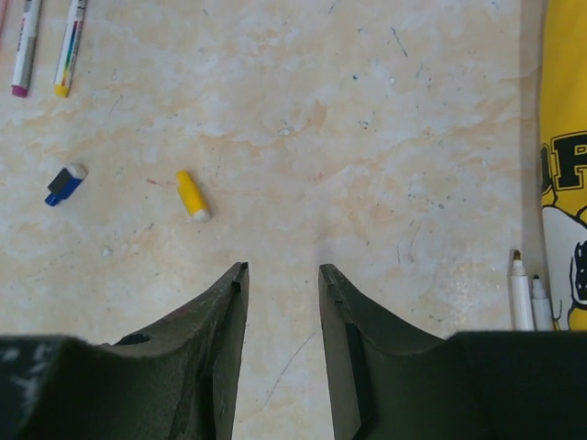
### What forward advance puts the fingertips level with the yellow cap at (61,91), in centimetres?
19.5 centimetres ahead.

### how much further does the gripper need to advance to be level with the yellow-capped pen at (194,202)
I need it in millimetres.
99 millimetres or so.

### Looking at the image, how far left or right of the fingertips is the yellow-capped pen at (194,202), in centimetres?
Maybe 6.8 centimetres left.

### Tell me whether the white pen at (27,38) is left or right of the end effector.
I'd say left.

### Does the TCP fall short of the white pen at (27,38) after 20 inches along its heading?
No

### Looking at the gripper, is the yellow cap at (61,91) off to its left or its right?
Left, judging by the image.

